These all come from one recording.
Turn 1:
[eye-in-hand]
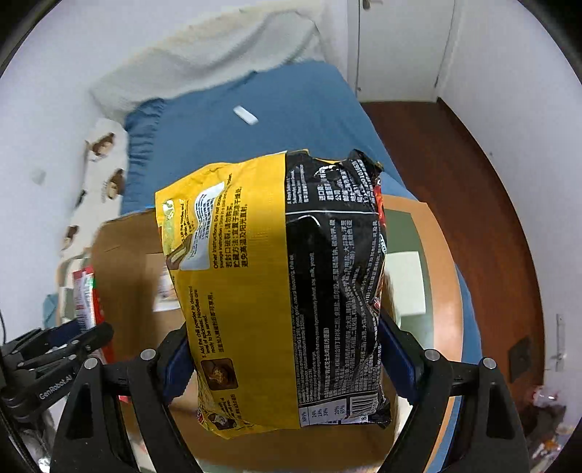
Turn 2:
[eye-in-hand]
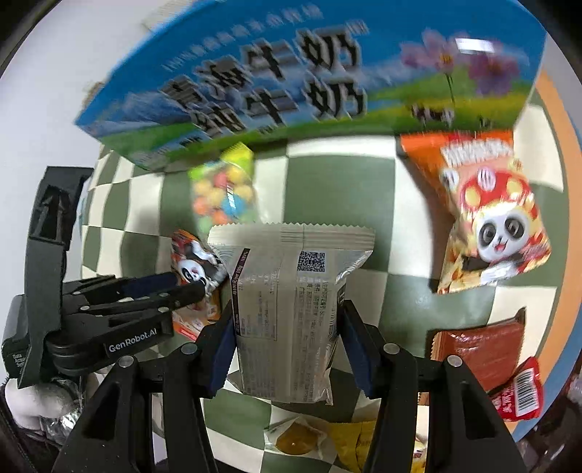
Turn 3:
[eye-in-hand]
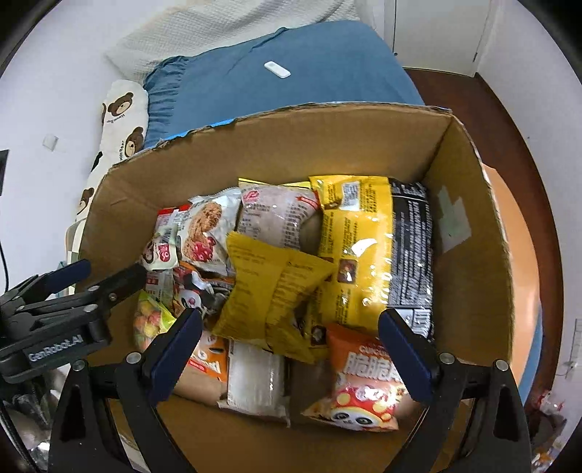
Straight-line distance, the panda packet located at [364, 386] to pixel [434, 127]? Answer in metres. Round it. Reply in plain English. Close to 0.19 metres.
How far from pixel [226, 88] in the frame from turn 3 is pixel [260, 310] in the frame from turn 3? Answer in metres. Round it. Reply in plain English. Approximately 1.00 metres.
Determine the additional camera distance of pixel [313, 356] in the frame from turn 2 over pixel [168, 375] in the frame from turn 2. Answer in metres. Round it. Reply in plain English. Depth difference is 0.04 metres.
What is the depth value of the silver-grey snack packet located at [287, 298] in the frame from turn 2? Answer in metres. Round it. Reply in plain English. 0.09 metres or so.
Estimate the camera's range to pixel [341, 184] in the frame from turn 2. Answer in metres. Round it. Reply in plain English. About 0.15 metres from the camera.
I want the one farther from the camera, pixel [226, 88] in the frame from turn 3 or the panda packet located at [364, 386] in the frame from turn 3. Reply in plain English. Pixel [226, 88] in the frame from turn 3 is more distant.
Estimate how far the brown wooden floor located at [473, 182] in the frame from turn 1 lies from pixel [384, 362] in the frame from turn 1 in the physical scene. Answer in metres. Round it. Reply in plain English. They're about 1.75 metres apart.
